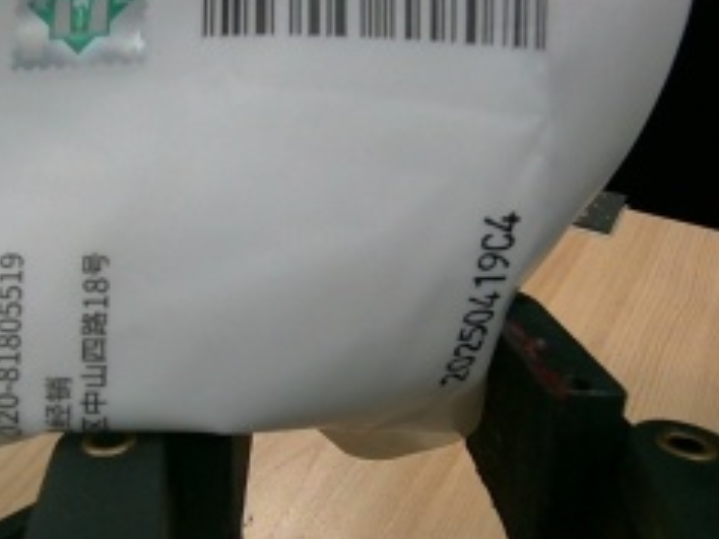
Of the two, the spot at pixel (214, 80) and the spot at pixel (604, 312), the one nearest the camera is the spot at pixel (214, 80).
The real-world distance between the spot at pixel (114, 65) and the spot at pixel (604, 312) is approximately 27 cm.
The spot at pixel (300, 236) and the spot at pixel (351, 324) are 1 cm apart.
The spot at pixel (114, 65) sits 6 cm from the camera.
The spot at pixel (239, 211) appears at a camera distance of 6 cm.
In this image, the depth of the spot at pixel (300, 236) is roughly 6 cm.
Measured from the camera, the spot at pixel (537, 35) is 7 cm away.
